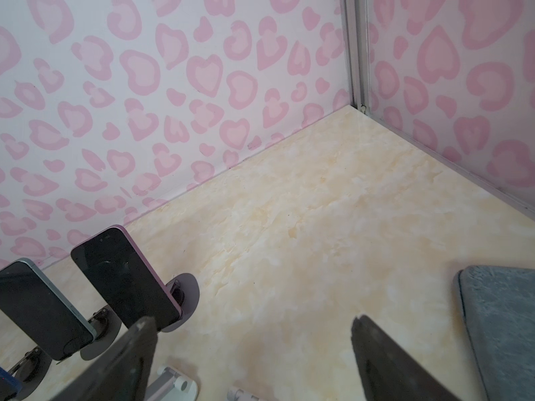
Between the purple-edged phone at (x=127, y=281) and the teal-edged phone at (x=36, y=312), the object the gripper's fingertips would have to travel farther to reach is the teal-edged phone.
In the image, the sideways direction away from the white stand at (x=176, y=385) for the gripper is right.
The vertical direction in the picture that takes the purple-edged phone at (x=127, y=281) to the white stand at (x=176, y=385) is down.
